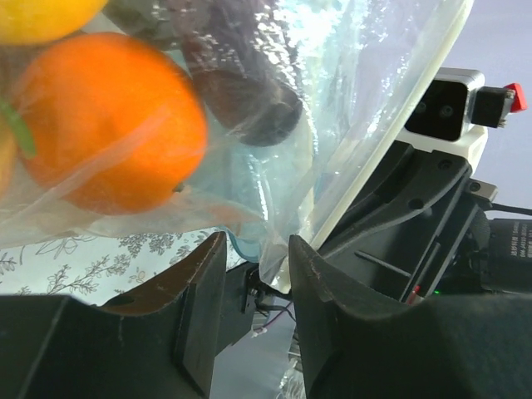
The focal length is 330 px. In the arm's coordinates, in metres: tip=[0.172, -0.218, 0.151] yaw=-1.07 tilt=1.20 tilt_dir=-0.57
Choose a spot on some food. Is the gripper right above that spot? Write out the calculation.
Food: at (113, 114)
Going straight down, the gripper lands at: (256, 241)
Offset right in the picture: about -0.043 m
Offset up in the picture: about 0.061 m
Picture right, in the arm's axes = (cos(yaw), sin(yaw)) = (cos(-1.07), sin(-1.07)) = (0.480, -0.877)
Picture up, in the arm's axes = (-sin(yaw), cos(yaw)) = (0.877, 0.480)
Move = offset right * picture right + offset up * picture up = -0.043 * (0.480, -0.877) + 0.061 * (0.877, 0.480) = (0.033, 0.067) m
New position = tip + move = (0.172, -0.218) + (0.033, 0.067) = (0.205, -0.151) m
Distance to move = sqrt(0.033^2 + 0.067^2) = 0.075 m
Lined up (within 0.02 m)? 0.075 >= 0.02, so no
